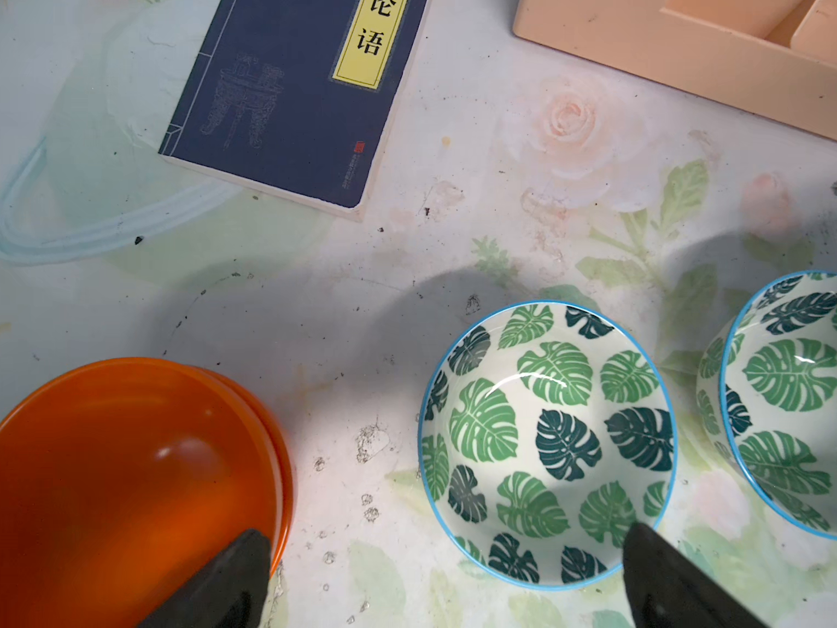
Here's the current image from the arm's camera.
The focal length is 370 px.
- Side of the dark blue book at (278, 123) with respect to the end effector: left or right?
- left
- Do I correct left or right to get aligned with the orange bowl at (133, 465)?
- left
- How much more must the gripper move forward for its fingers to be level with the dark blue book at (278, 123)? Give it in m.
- 0.187 m
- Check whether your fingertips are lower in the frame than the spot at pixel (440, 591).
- no
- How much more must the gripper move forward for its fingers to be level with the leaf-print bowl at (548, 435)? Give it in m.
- 0.101 m
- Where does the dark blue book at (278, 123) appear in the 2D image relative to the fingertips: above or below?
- above
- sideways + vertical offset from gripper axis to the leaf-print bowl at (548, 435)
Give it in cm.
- 6.0 cm right / 6.9 cm down
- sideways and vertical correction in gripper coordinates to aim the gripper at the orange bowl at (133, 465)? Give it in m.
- 0.150 m left / 0.051 m down
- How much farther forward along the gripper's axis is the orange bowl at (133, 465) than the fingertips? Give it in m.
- 0.064 m
